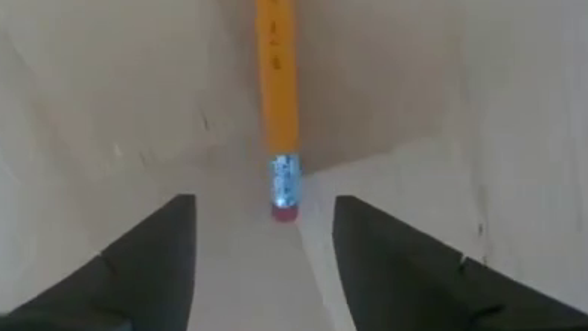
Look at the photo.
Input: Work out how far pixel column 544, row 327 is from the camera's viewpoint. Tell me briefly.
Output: Pixel column 544, row 327 is at a depth of 0.051 m.
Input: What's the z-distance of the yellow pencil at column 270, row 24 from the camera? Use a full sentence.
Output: The scene depth at the yellow pencil at column 270, row 24 is 0.095 m.
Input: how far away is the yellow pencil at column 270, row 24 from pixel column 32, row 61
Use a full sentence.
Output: Pixel column 32, row 61 and the yellow pencil at column 270, row 24 are 0.054 m apart.
